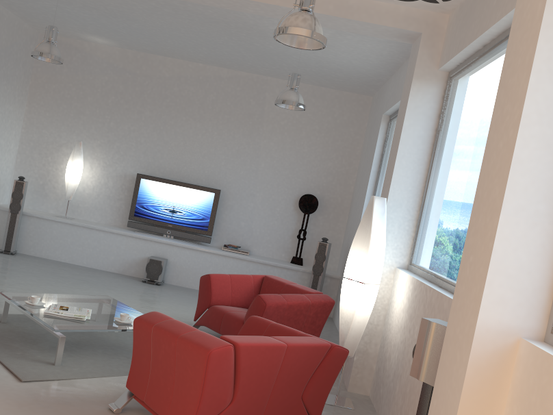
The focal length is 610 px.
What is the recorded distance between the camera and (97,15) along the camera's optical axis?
7938 mm

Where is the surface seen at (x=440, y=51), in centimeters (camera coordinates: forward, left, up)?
(551, -146, 139)

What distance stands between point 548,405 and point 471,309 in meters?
0.57

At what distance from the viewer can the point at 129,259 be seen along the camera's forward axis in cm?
923

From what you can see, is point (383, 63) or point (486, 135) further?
point (383, 63)

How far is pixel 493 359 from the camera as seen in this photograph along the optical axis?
2730 millimetres

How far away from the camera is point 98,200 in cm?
982

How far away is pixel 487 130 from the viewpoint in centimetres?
419

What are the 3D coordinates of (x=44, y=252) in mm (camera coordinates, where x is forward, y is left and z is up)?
(9228, 3580, -692)

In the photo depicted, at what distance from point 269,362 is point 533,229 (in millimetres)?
1711

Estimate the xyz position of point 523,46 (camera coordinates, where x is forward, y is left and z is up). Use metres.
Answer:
(2.87, -1.14, 0.74)

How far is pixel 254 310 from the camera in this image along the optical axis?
568cm

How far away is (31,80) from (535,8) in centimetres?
876

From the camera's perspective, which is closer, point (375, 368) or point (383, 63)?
point (375, 368)

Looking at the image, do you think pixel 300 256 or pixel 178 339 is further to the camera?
pixel 300 256

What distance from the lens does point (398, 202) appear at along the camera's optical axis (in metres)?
5.52

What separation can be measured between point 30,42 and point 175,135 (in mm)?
2712

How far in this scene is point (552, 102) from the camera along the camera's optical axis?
8.91 ft

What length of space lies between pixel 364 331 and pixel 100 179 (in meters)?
5.87

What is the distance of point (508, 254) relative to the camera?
2724 mm

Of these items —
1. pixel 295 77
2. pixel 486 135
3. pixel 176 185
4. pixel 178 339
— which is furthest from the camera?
pixel 176 185

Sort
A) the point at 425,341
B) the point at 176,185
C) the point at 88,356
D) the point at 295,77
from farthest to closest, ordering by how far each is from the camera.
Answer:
the point at 176,185, the point at 295,77, the point at 88,356, the point at 425,341

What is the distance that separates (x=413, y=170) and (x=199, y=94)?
17.0 ft
